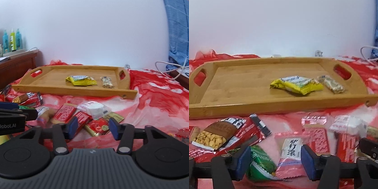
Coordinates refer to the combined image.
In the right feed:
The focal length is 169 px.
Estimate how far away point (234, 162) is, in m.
0.10
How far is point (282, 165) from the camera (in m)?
0.17
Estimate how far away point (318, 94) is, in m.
0.32
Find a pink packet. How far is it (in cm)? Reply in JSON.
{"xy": [289, 154], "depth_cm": 18.3}
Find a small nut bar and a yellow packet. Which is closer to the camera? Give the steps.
Small nut bar: at (330, 83), depth ≈ 33.5 cm
Yellow packet: at (297, 84), depth ≈ 29.8 cm
Depths: 29.8 < 33.5
Closer: yellow packet
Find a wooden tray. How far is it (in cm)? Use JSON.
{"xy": [242, 104], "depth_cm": 25.5}
